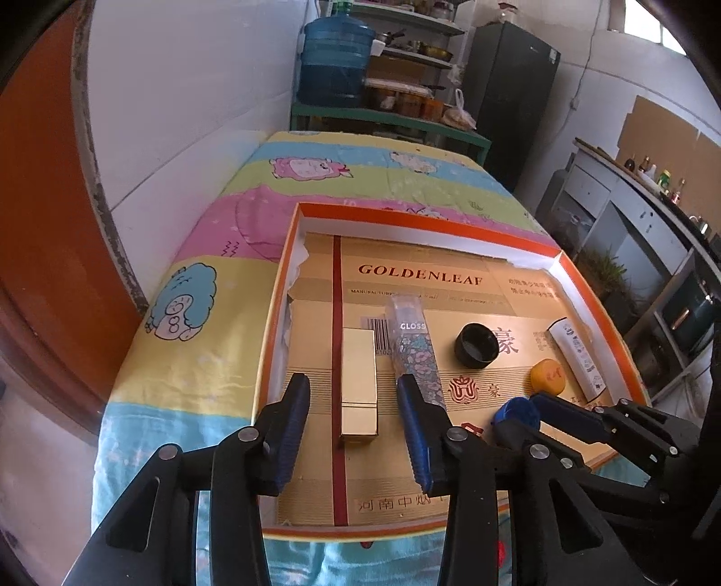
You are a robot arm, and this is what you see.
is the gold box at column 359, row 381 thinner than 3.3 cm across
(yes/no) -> Yes
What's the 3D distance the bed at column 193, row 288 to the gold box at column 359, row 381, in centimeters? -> 14.2
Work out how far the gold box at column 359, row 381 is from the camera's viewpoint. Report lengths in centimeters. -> 13.5
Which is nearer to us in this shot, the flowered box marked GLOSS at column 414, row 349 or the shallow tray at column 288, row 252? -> flowered box marked GLOSS
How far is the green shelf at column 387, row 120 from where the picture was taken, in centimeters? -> 86.9
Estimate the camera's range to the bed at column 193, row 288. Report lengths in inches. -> 7.2
